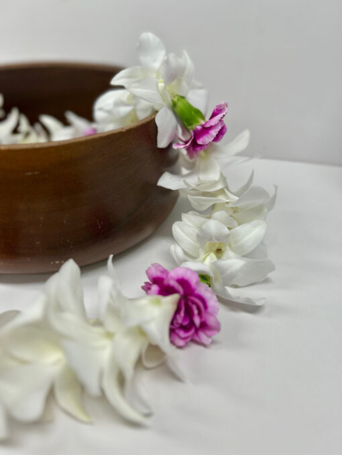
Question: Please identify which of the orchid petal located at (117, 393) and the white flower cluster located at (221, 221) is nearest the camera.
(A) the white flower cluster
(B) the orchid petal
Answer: B

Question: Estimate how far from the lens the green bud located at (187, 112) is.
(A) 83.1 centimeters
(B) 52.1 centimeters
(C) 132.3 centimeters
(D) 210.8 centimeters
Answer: B

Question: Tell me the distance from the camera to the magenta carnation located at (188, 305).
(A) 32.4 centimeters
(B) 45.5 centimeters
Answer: B

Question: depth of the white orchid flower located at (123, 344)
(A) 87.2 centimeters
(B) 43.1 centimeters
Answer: B

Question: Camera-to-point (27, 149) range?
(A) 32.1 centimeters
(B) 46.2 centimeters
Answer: B

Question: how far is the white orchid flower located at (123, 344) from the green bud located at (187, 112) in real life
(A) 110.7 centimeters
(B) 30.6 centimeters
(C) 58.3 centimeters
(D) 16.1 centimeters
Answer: D

